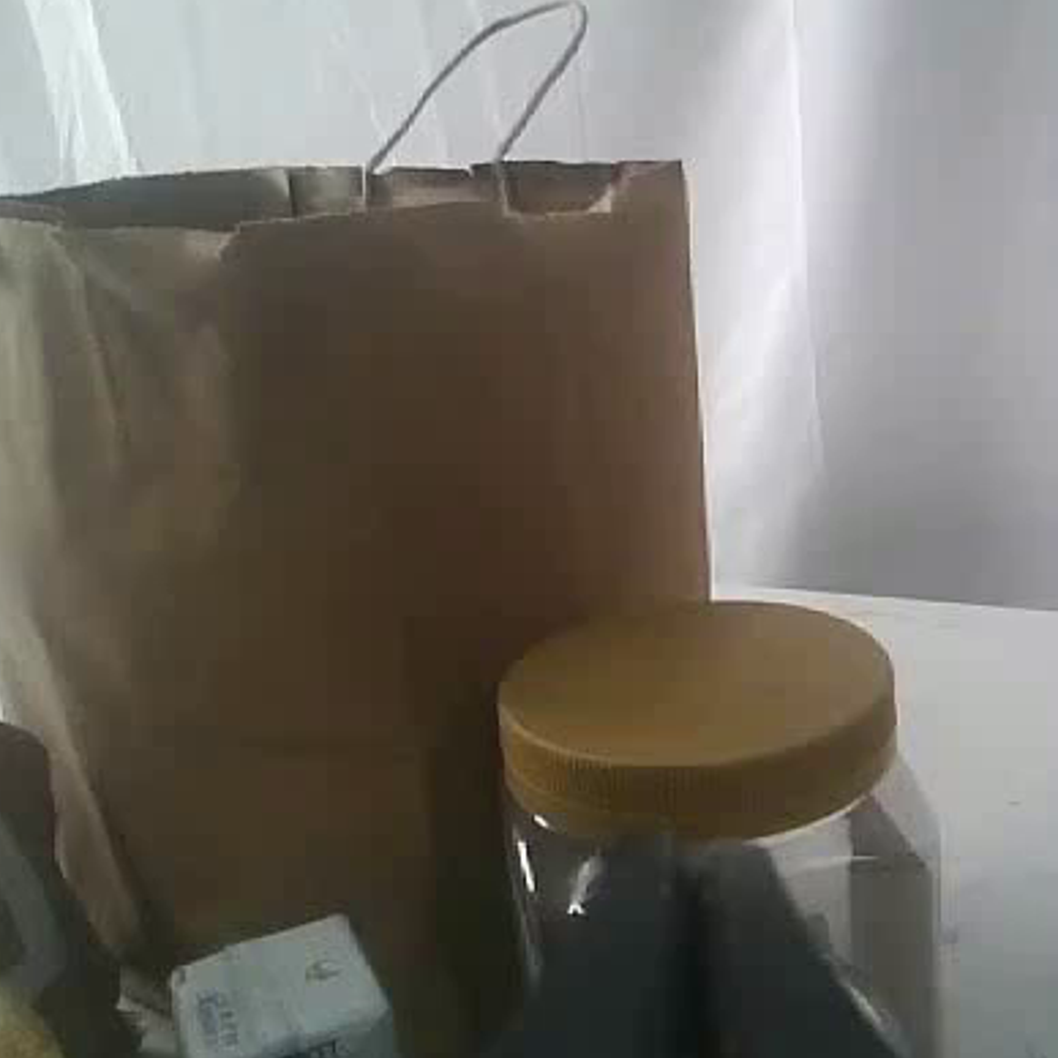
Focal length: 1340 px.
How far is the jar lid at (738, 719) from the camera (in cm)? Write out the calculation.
True size ≈ 9.0 cm
Edges: (500, 719), (895, 719)
Apparent size = 895 - 500 = 395 px
Depth = focal length × true size / apparent size = 1340 × 9.0 / 395 = 30.5 cm
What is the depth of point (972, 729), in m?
0.611
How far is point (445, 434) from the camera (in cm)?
33.0
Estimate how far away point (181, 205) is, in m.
0.465
